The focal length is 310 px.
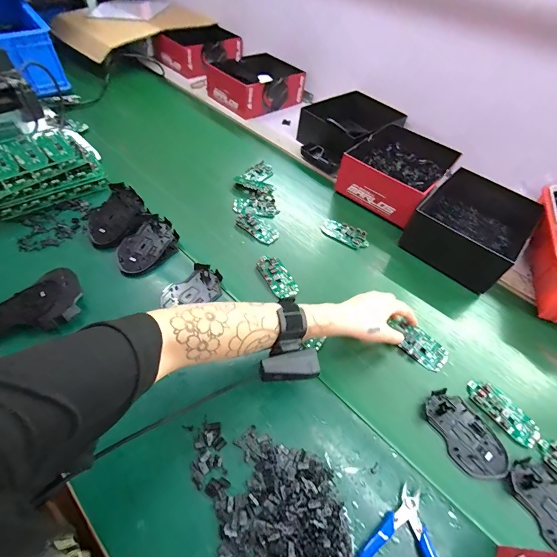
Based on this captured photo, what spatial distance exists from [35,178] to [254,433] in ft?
1.98

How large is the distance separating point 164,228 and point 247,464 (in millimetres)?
403

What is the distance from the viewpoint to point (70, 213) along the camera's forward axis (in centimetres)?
60.6

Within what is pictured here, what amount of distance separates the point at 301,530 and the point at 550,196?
2.394 ft

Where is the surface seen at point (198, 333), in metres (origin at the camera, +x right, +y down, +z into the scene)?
(-0.083, 0.057, 0.324)

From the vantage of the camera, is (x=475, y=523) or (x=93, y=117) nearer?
(x=475, y=523)

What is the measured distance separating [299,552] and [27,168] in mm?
730

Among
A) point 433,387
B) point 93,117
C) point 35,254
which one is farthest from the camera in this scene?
point 93,117

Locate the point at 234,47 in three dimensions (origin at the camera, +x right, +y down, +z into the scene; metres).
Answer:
(-0.151, -0.793, 1.072)

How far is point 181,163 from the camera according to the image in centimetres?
108.0

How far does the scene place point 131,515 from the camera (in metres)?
0.34

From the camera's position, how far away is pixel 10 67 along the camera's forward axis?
0.71 m

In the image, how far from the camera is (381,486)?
14.81 inches

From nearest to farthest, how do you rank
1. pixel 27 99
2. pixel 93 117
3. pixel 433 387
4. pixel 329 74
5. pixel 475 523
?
pixel 475 523
pixel 433 387
pixel 27 99
pixel 93 117
pixel 329 74

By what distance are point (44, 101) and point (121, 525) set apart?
98.4 cm

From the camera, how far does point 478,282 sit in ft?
1.84

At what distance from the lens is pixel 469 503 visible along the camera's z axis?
1.258 feet

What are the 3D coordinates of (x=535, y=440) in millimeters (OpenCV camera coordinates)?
(353, 223, 429)

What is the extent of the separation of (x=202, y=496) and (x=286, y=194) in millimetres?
577

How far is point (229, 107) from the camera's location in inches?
37.14

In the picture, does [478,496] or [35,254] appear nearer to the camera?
[478,496]

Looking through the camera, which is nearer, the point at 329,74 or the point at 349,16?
the point at 349,16

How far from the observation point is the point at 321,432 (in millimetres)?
405
